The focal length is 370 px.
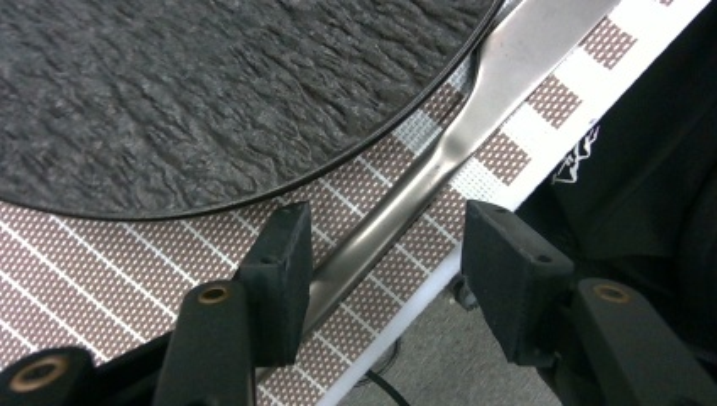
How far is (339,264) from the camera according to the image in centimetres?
11.4

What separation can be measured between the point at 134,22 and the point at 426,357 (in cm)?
73.7

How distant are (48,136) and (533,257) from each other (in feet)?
0.39

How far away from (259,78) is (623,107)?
9.17 inches

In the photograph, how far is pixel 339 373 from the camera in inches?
4.65

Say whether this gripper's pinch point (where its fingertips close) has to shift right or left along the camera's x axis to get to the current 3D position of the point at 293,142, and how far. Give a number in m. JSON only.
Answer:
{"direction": "left", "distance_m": 0.026}

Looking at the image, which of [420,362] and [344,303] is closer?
[344,303]

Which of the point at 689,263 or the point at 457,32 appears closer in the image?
the point at 457,32

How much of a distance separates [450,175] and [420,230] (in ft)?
0.06

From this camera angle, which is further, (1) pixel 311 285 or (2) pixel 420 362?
(2) pixel 420 362

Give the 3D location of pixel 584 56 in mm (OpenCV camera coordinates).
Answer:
(68, -44, 110)

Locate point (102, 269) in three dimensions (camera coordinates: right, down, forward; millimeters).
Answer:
(-81, 21, 115)

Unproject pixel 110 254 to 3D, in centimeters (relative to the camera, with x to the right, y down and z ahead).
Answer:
(-7.8, 1.6, 11.5)

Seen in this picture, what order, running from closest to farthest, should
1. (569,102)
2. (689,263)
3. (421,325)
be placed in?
(569,102)
(689,263)
(421,325)

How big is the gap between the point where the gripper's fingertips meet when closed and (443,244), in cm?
1.8

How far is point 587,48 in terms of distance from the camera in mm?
110

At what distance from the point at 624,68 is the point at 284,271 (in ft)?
0.38

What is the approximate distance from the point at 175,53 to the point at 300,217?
5.6 centimetres

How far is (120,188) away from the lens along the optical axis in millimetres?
92

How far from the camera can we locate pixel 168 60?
0.10 metres

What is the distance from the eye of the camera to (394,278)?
0.12 meters

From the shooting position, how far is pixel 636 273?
26.0cm

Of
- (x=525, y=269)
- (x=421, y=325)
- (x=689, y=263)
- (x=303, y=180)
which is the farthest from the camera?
(x=421, y=325)

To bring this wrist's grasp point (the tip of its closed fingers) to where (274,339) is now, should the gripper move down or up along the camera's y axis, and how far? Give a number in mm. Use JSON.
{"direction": "down", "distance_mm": 19}

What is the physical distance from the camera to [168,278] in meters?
0.12

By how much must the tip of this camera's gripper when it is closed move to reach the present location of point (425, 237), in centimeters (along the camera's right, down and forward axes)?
(1.1, 0.3, 0.2)

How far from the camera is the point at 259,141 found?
0.09m
